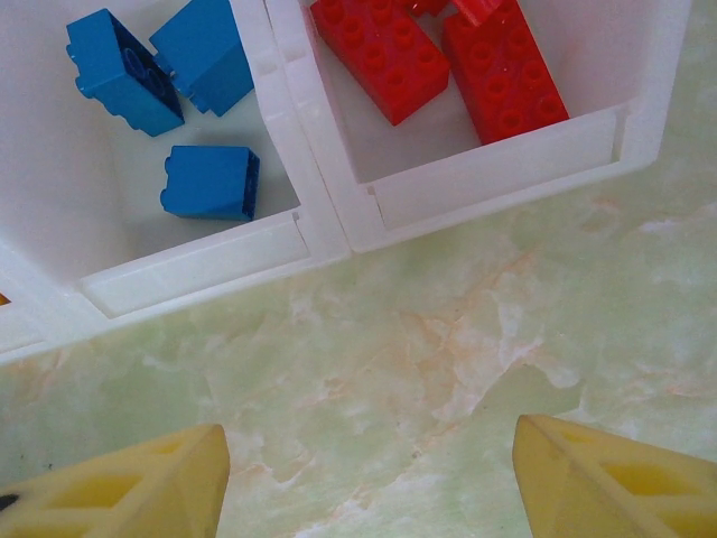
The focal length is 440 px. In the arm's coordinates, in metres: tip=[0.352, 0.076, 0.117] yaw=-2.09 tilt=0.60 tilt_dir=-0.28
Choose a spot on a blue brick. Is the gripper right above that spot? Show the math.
Blue brick: at (120, 75)
Where the gripper would land: (406, 384)
Offset right in the picture: about -0.106 m
Offset up in the picture: about 0.129 m
Picture right, in the arm's axes = (cos(yaw), sin(yaw)) = (cos(-2.09), sin(-2.09)) = (-0.496, -0.868)
Picture up, in the arm's axes = (-sin(yaw), cos(yaw)) = (0.868, -0.496)
Move = offset right * picture right + offset up * picture up = -0.106 * (-0.496, -0.868) + 0.129 * (0.868, -0.496) = (0.165, 0.028) m
Target = tip + move = (0.352, 0.076) + (0.165, 0.028) = (0.517, 0.104) m
Length of the move = sqrt(0.165^2 + 0.028^2) = 0.167 m
Lined up (within 0.02 m)? 0.167 >= 0.02, so no
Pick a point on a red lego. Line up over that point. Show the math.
Red lego: at (506, 86)
Where the gripper would land: (406, 384)
Offset right in the picture: about 0.048 m
Offset up in the picture: about 0.121 m
Picture right, in the arm's axes = (cos(yaw), sin(yaw)) = (cos(-2.09), sin(-2.09)) = (-0.496, -0.868)
Picture up, in the arm's axes = (-sin(yaw), cos(yaw)) = (0.868, -0.496)
Move = offset right * picture right + offset up * picture up = 0.048 * (-0.496, -0.868) + 0.121 * (0.868, -0.496) = (0.081, -0.102) m
Target = tip + move = (0.352, 0.076) + (0.081, -0.102) = (0.433, -0.026) m
Length of the move = sqrt(0.081^2 + (-0.102)^2) = 0.130 m
Lined up already (within 0.02 m)? 0.130 >= 0.02, so no
